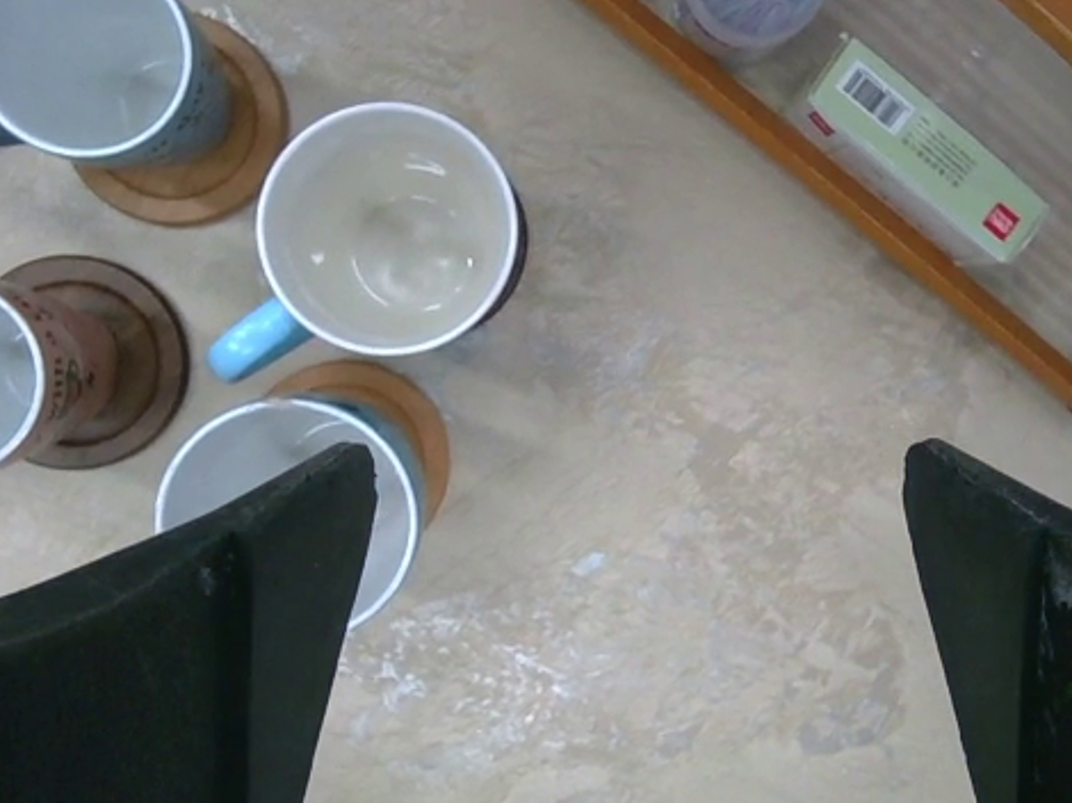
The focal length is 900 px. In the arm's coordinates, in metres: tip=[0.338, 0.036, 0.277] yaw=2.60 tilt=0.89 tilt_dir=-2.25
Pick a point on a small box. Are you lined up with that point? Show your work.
Small box: pixel (861, 110)
Where the gripper would land if it went straight down: (550, 390)
Gap right in the image: about 0.125 m
Gap up in the image: about 0.117 m
Image right, in the arm's axes = (cos(yaw), sin(yaw)) = (cos(2.60), sin(2.60)) = (-0.857, 0.516)
Image up, in the arm's axes = (-sin(yaw), cos(yaw)) = (-0.516, -0.857)
Move = gap right * image right + gap up * image up = 0.125 * (-0.857, 0.516) + 0.117 * (-0.516, -0.857) = (-0.167, -0.036) m
New position = tip + move = (0.338, 0.036) + (-0.167, -0.036) = (0.171, 0.000) m
Distance to move = sqrt((-0.167)^2 + (-0.036)^2) = 0.171 m
Lined up (within 0.02 m)? 0.171 >= 0.02, so no
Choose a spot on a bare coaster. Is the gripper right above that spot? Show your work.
Bare coaster: pixel (181, 195)
Where the gripper would land if it went straight down: (550, 390)
Gap right in the image: about -0.156 m
Gap up in the image: about 0.085 m
Image right, in the arm's axes = (cos(yaw), sin(yaw)) = (cos(2.60), sin(2.60)) = (-0.857, 0.516)
Image up, in the arm's axes = (-sin(yaw), cos(yaw)) = (-0.516, -0.857)
Move = gap right * image right + gap up * image up = -0.156 * (-0.857, 0.516) + 0.085 * (-0.516, -0.857) = (0.090, -0.153) m
New position = tip + move = (0.338, 0.036) + (0.090, -0.153) = (0.428, -0.117) m
Distance to move = sqrt(0.090^2 + (-0.153)^2) = 0.178 m
Lined up (within 0.02 m)? 0.178 >= 0.02, so no
